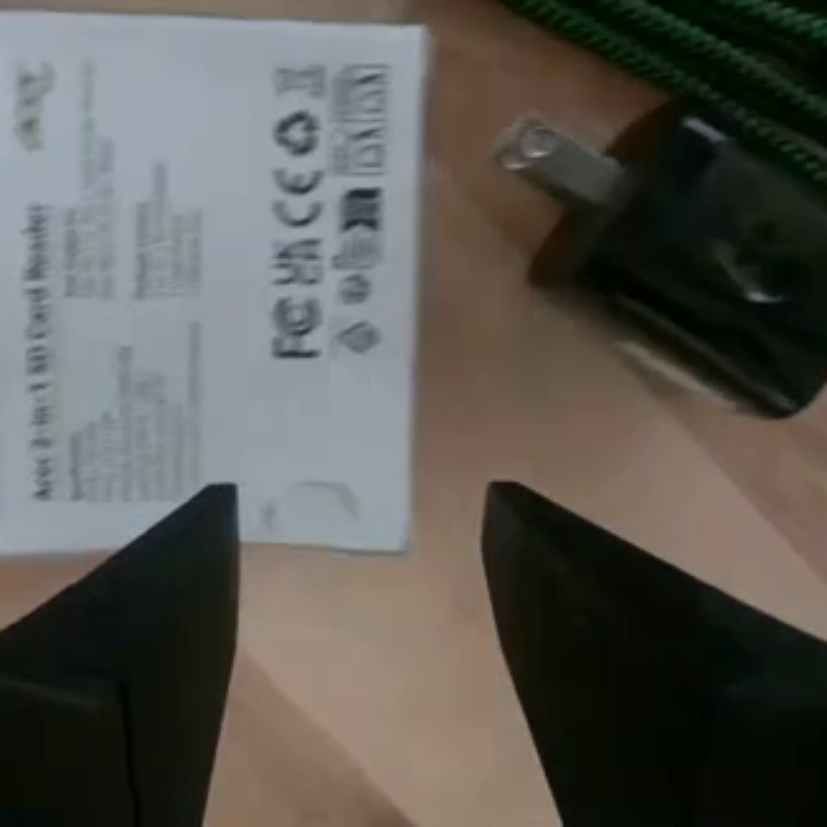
<question>To help someone find the white packet near [39, 270], should I tell them to look left of the black plug block near [719, 270] in the image?</question>
<answer>yes</answer>
<question>When the white packet near [39, 270] and the black plug block near [719, 270] are slid together sideways, which edge of the black plug block near [719, 270] makes contact, right or left?</question>
<answer>left</answer>
